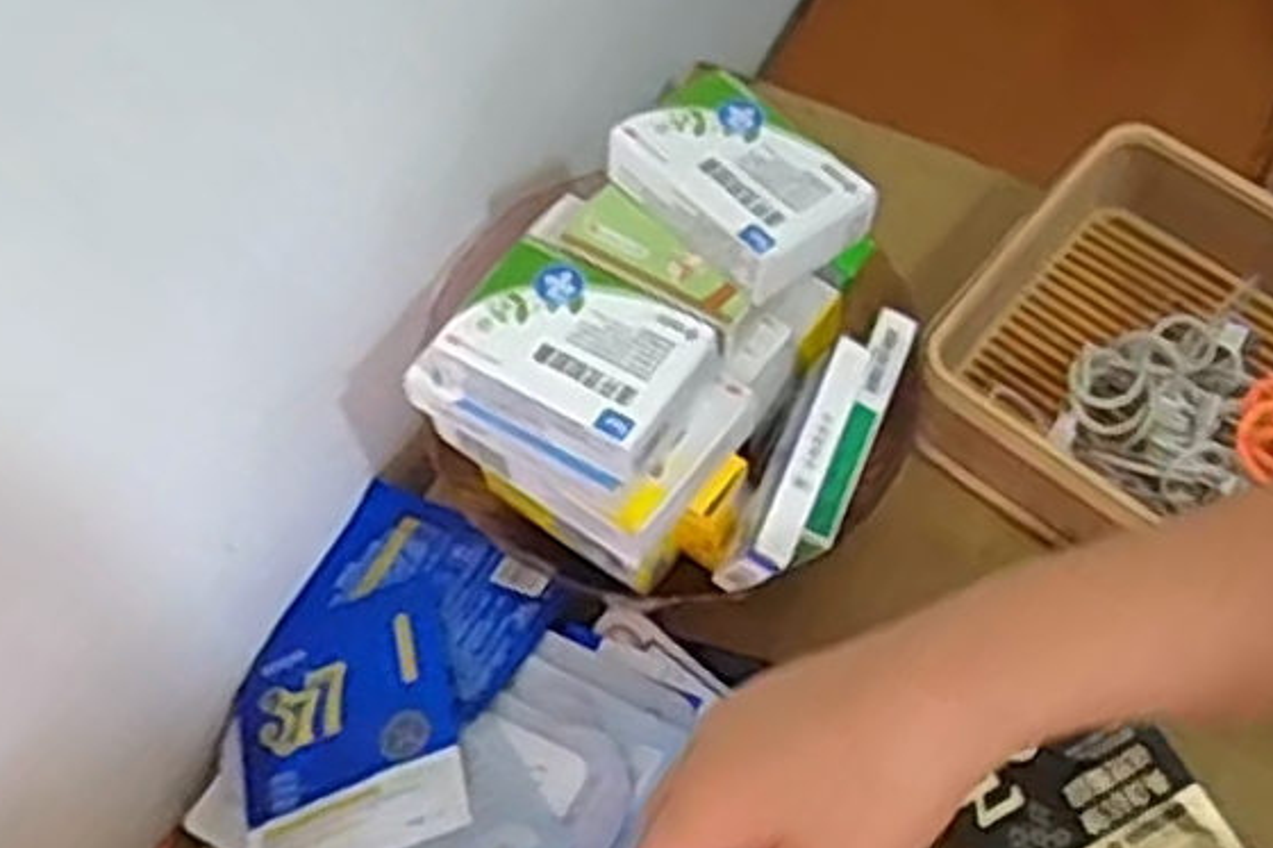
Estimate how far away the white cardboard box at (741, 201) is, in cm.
70.7
